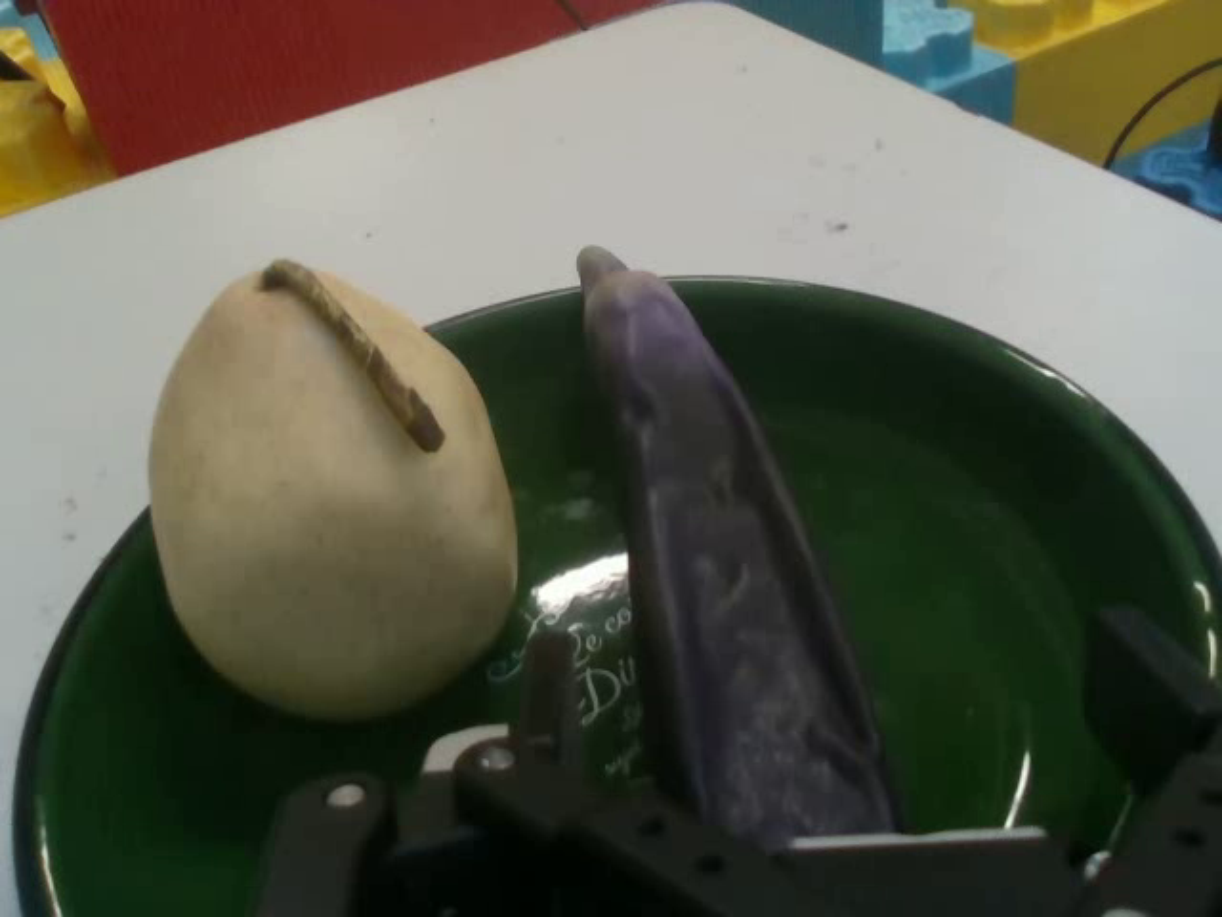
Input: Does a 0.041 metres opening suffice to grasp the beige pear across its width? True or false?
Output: false
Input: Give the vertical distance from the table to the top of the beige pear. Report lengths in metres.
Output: It reaches 0.093 metres.
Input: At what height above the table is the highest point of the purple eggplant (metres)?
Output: Its top is 0.046 metres up.
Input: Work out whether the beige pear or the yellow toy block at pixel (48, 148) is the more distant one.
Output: The yellow toy block, I'd say.
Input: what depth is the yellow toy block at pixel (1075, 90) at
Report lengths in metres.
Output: 1.097 metres.
